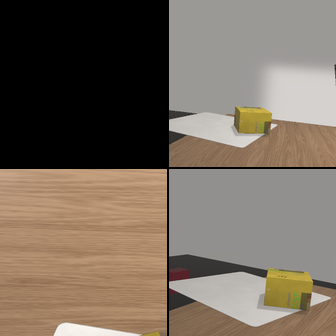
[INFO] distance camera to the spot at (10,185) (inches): 9.4
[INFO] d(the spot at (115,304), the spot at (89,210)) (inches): 6.3
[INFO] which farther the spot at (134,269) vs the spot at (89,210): spot at (134,269)
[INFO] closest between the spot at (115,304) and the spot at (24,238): spot at (24,238)
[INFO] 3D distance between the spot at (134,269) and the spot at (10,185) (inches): 7.5
